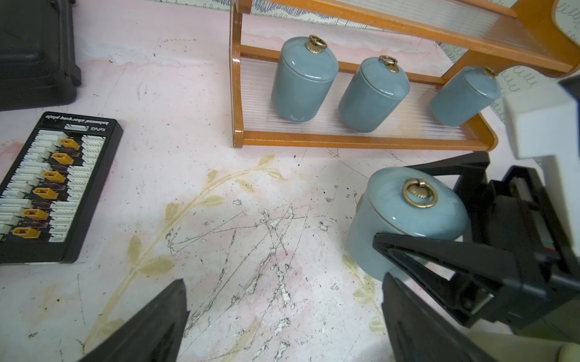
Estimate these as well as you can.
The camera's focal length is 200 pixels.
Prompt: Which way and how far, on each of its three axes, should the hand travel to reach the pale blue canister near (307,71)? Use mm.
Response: About 24 millimetres to the right, 83 millimetres up and 199 millimetres forward.

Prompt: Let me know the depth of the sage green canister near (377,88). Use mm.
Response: It's 263 millimetres away.

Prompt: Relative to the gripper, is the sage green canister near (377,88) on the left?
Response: No

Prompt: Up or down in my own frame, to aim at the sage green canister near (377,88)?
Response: The answer is up.

